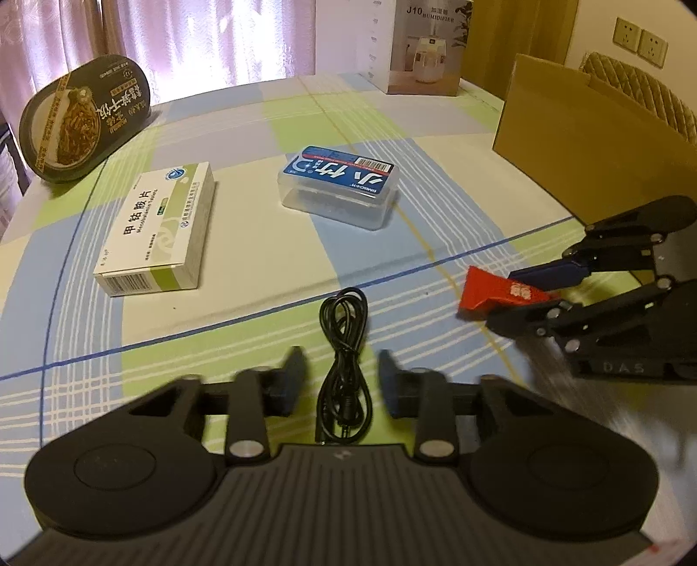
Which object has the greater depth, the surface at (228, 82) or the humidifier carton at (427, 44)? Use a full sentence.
In terms of distance to the camera, between the surface at (228, 82) and the humidifier carton at (427, 44) the larger belongs to the surface at (228, 82).
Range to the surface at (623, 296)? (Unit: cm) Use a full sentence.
From where the picture was taken, the surface at (623, 296) is about 11.0 centimeters away.
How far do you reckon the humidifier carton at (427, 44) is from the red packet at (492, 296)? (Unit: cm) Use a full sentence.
The red packet at (492, 296) lies at a distance from the humidifier carton at (427, 44) of about 42.0 centimeters.
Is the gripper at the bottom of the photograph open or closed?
It is open.
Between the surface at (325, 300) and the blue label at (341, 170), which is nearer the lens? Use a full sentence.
Of the blue label at (341, 170) and the surface at (325, 300), the camera is closer to the surface at (325, 300).
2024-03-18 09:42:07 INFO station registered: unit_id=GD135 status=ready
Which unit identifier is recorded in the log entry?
GD135
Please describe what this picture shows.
The picture shows a table with a checked cloth, on which several boxes, a plastic container and a bundled black cable are placed, with robotic grippers in the foreground and at the right.
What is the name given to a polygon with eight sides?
An octagon.
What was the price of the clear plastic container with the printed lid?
The price of the container cannot be determined from the photograph.
